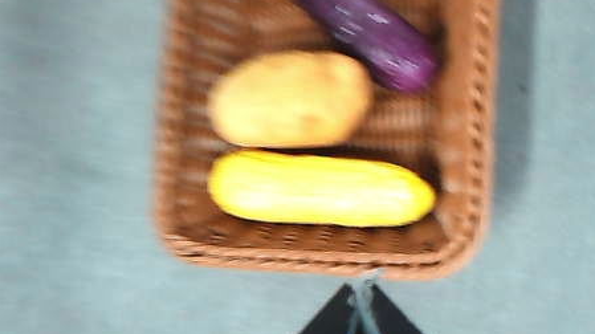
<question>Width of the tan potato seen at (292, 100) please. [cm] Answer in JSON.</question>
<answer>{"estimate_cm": 5.3}</answer>
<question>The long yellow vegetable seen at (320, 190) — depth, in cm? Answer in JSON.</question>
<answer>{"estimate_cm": 33.8}</answer>
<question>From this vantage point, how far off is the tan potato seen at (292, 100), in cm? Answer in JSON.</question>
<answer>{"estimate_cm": 32.6}</answer>
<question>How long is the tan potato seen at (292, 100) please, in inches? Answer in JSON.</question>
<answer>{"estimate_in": 3.7}</answer>
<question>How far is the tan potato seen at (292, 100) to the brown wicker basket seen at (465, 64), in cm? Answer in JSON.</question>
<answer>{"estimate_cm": 9.6}</answer>
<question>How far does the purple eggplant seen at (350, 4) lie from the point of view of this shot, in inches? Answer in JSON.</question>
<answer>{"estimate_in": 13.5}</answer>
